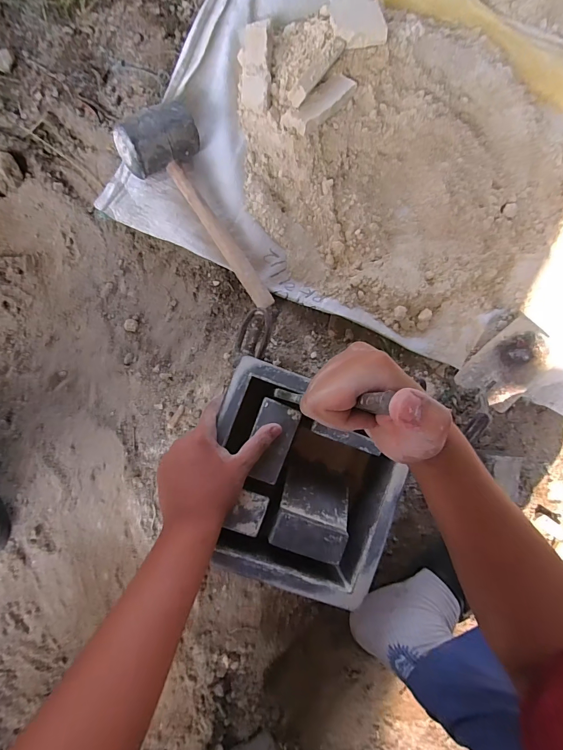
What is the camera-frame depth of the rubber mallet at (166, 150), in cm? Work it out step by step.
Opposite edges: (166, 102), (260, 309)
Actual size across the line of sight ≈ 30.7 cm
Apparent size = sqrt((260 - 166)^2 + (309 - 102)^2) = 227 px
Focal length ≈ 370 px
Depth = focal length * actual size / apparent size = 370 * 30.7 / 227 = 50.0 cm
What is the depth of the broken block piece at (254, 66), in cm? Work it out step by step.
Opposite edges: (255, 21), (254, 112)
Actual size across the line of sight ≈ 12.3 cm
Apparent size = sqrt((255 - 254)^2 + (112 - 21)^2) = 91 px
Depth = focal length * actual size / apparent size = 370 * 12.3 / 91 = 50.0 cm
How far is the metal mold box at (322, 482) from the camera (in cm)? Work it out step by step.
Opposite edges: (306, 378), (237, 574)
Actual size across the line of sight ≈ 26.9 cm
Apparent size = sqrt((306 - 237)^2 + (574 - 378)^2) = 208 px
Depth = focal length * actual size / apparent size = 370 * 26.9 / 208 = 47.9 cm
